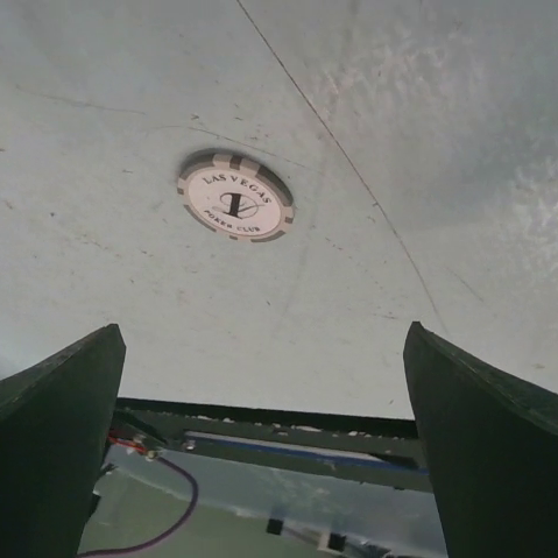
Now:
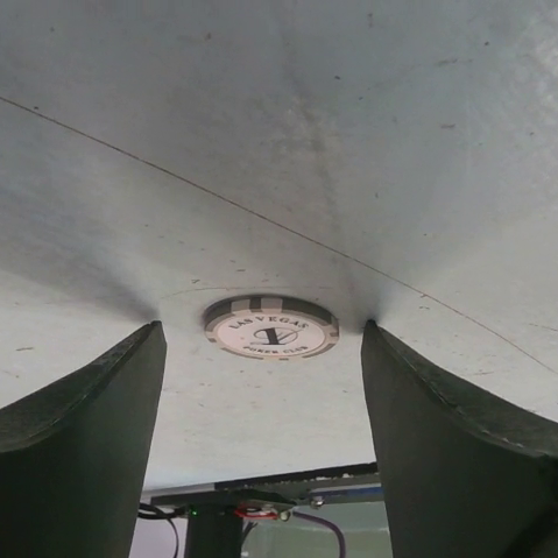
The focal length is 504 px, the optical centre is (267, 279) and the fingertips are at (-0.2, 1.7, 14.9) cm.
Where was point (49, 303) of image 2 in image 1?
[48, 97]
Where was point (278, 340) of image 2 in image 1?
[238, 212]
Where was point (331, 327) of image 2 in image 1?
[289, 211]
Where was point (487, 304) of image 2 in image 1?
[422, 233]
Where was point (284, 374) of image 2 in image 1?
[224, 261]
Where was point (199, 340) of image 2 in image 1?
[166, 193]
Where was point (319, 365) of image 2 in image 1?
[260, 258]
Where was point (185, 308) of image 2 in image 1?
[171, 147]
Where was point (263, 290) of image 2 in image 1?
[248, 150]
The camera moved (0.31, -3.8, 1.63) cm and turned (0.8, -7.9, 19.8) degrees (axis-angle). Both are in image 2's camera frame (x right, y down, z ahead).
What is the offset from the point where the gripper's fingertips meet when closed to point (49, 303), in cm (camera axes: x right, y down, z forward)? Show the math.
Same point in image 1: (48, 97)
Lens distortion: small
Corrected for the turn = (48, 97) rotated by (-0.8, 7.9, -19.8) degrees = (82, 183)
Disparity in y = 183 - 303 = -120 px
Pixels from centre = 183 - 279 = -96 px
Depth = (focal length * move down - pixels from centre * move ahead) / disparity = (504 * (-3.8) - (-96) * 1.63) / (-120) = (-1915.2 - (-156.48)) / (-120) = -1758.72 / (-120) = 14.7 cm
Right of the camera = (x - centre x) * depth / focal length = (49 - 267) * 14.7 / 504 = -6.4 cm
Down from the camera = (y - centre y) * depth / focal length = (303 - 279) * 14.7 / 504 = 0.7 cm
Offset = (right, down, depth) - fingertips = (-6.4, 0.7, 14.7) - (-0.2, 1.7, 14.9) = (-6.2, -1.0, -0.2) cm
Would the fingertips close on that exact spot? no
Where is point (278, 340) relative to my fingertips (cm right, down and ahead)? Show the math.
Same point in image 1: (238, 212)
Lens distortion: small
Corrected for the turn = (238, 212) rotated by (-0.8, 7.9, -19.8) degrees = (286, 221)
Disparity in y = 221 - 340 = -119 px
Pixels from centre = 221 - 279 = -58 px
Depth = (focal length * move down - pixels from centre * move ahead) / disparity = (504 * (-3.8) - (-58) * 1.63) / (-119) = (-1915.2 - (-94.54)) / (-119) = -1820.66 / (-119) = 15.3 cm
Right of the camera = (x - centre x) * depth / focal length = (278 - 267) * 15.3 / 504 = 0.3 cm
Down from the camera = (y - centre y) * depth / focal length = (340 - 279) * 15.3 / 504 = 1.9 cm
Offset = (right, down, depth) - fingertips = (0.3, 1.9, 15.3) - (-0.2, 1.7, 14.9) = (0.5, 0.2, 0.4) cm
Would the fingertips close on that exact spot? yes
